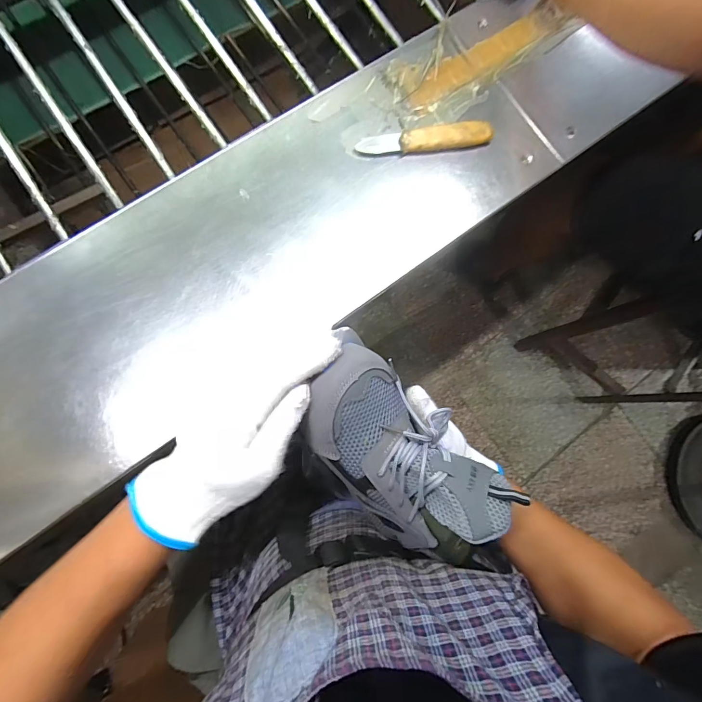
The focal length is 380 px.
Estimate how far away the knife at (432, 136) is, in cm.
44.1
